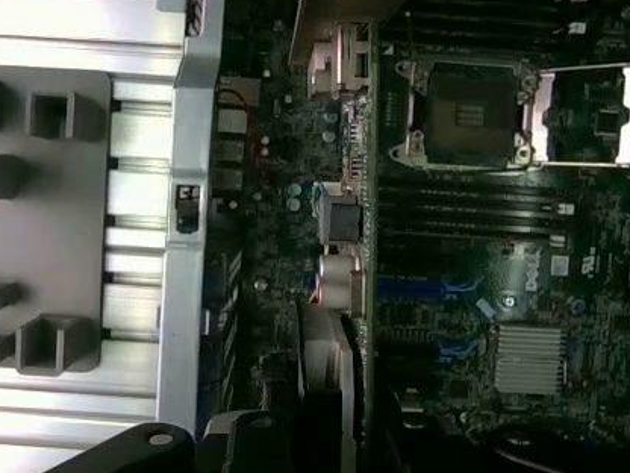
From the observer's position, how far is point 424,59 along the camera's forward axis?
389 millimetres

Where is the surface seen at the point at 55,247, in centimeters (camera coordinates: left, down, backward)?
(18.0, 0.8, -40.7)

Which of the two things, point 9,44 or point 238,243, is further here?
point 9,44

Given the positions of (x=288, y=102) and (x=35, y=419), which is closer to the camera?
(x=288, y=102)

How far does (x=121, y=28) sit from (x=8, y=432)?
0.30 metres

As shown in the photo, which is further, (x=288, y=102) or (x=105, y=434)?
(x=105, y=434)

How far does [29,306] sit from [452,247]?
293 mm

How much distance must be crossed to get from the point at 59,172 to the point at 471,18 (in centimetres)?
29.6

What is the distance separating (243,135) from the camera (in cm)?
36.8

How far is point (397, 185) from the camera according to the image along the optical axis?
395mm

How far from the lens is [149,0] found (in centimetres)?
39.8

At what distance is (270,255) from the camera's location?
39.8cm

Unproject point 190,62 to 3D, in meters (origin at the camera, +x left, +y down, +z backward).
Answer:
(0.053, -0.074, -0.250)

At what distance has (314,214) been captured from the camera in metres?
0.39

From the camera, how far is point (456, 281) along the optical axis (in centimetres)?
40.3

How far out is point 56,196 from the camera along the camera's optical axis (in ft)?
1.32

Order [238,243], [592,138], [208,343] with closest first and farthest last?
[208,343] → [238,243] → [592,138]

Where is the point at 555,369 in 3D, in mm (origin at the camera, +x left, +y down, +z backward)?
(-160, 88, -406)

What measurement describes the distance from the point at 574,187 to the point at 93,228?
1.073 feet

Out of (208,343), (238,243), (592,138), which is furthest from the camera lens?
(592,138)

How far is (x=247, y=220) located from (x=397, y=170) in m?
0.10

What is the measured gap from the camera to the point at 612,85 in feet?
1.29

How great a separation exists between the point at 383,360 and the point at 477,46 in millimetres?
216
